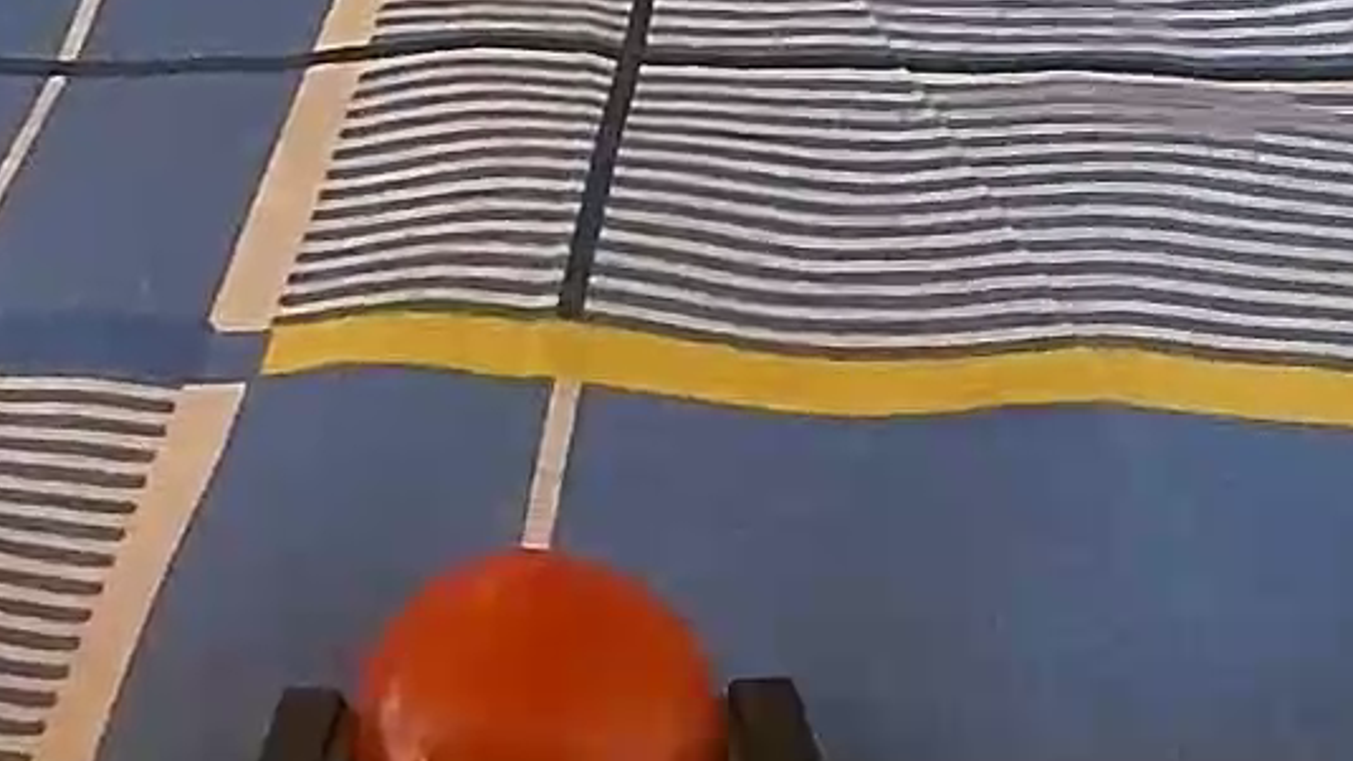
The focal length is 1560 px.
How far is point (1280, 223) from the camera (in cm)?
14.7
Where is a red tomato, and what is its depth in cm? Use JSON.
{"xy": [537, 739], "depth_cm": 10.5}
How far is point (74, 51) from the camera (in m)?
0.199
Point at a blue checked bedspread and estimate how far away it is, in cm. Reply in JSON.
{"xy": [1073, 122], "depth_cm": 16.1}
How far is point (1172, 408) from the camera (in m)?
0.135
